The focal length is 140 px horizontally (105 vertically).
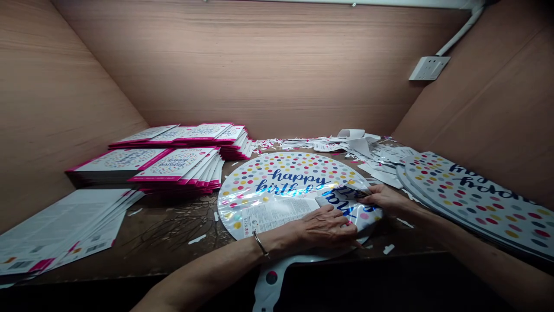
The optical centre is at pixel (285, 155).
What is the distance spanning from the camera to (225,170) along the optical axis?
1.575 feet

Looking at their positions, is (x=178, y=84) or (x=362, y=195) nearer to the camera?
(x=362, y=195)

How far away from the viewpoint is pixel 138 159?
0.400 meters

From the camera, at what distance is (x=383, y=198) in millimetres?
270

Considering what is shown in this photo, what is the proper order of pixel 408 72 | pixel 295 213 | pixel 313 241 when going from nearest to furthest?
1. pixel 313 241
2. pixel 295 213
3. pixel 408 72

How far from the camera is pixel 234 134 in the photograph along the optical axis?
51.3 centimetres

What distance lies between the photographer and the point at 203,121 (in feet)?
2.067

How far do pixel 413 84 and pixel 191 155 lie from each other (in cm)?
90.0

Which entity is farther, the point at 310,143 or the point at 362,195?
the point at 310,143

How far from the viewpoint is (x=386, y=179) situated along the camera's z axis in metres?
0.441

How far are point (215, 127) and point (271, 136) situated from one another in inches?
10.20

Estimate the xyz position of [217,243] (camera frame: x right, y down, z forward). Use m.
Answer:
(-0.136, 0.233, 0.271)

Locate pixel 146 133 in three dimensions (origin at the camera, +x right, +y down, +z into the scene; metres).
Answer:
(-0.517, -0.109, 0.506)

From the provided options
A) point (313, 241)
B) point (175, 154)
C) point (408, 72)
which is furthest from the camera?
point (408, 72)

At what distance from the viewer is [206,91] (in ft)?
1.771

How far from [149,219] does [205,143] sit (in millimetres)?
292

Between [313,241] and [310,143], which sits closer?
[313,241]

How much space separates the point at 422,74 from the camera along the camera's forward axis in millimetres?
502

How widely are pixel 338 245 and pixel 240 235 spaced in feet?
0.627

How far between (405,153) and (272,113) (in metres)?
0.627

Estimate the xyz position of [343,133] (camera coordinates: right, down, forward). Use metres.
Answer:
(0.291, -0.149, 0.685)

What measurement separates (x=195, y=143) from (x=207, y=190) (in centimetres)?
21.4

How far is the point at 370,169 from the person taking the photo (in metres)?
0.486
